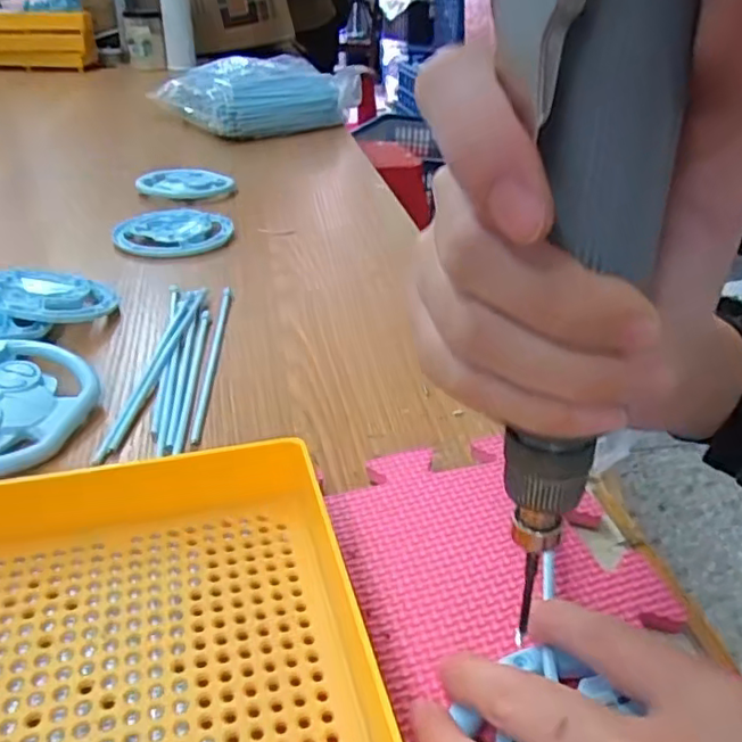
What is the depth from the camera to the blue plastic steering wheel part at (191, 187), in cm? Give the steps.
Edge pixels: (134, 184), (236, 185)
Actual size parallel to the image plane ≈ 11.1 cm
Apparent size = sqrt((236 - 134)^2 + (185 - 184)^2) = 102 px
Focal length ≈ 670 px
Depth = focal length * actual size / apparent size = 670 * 11.1 / 102 = 72.9 cm
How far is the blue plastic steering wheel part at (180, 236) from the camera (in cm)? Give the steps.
Edge pixels: (111, 238), (234, 229)
Actual size parallel to the image plane ≈ 11.2 cm
Apparent size = sqrt((234 - 111)^2 + (238 - 229)^2) = 123 px
Depth = focal length * actual size / apparent size = 670 * 11.2 / 123 = 61.0 cm
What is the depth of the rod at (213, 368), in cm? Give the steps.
Edge pixels: (229, 288), (192, 449)
Actual size parallel to the image plane ≈ 10.6 cm
Apparent size = sqrt((229 - 192)^2 + (449 - 288)^2) = 165 px
Depth = focal length * actual size / apparent size = 670 * 10.6 / 165 = 43.0 cm
